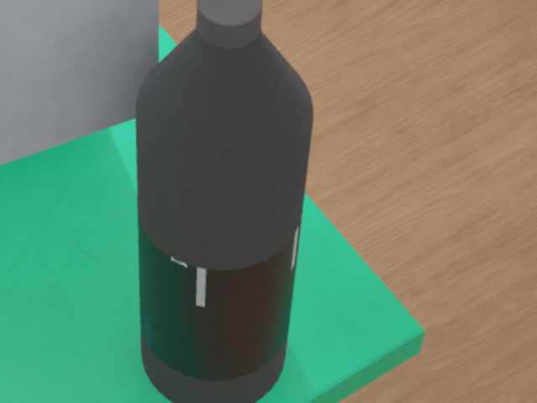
**Point column 166, row 13 and the bottle at column 220, row 207: which is further from the camera?**
Point column 166, row 13.

**Need to know if point column 366, row 71 is further from the camera than point column 120, row 49.**
Yep.

**Estimate the true distance between the bottle at column 220, row 207 and point column 178, row 253.**
Approximately 5.3 centimetres.

**At what distance from the camera does point column 178, row 253 appear?**
Approximately 84.5 centimetres.

**I'd like to know the distance between point column 10, row 90 and point column 213, row 300.**
Approximately 16.1 centimetres.

**What's the distance from my viewpoint to point column 10, row 90?**
Approximately 79.8 centimetres.

